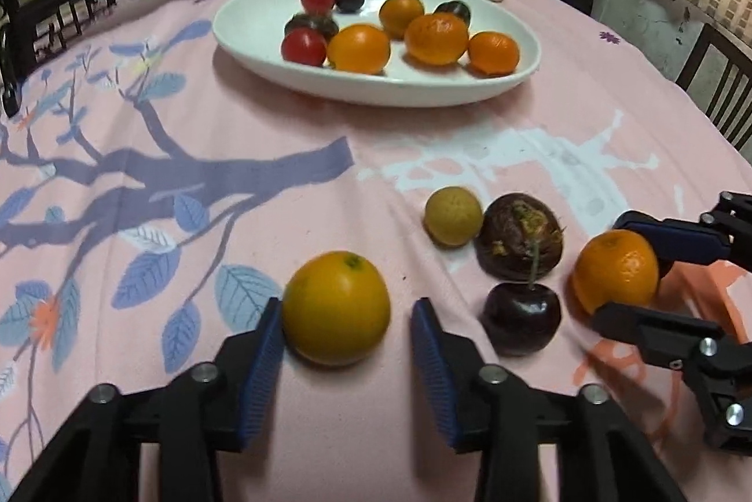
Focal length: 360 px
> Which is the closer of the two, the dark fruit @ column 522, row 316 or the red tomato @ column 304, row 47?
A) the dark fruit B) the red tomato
A
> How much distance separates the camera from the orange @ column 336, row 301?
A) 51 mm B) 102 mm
B
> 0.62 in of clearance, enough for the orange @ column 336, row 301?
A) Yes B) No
B
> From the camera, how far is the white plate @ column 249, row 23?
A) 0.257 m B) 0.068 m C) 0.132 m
A
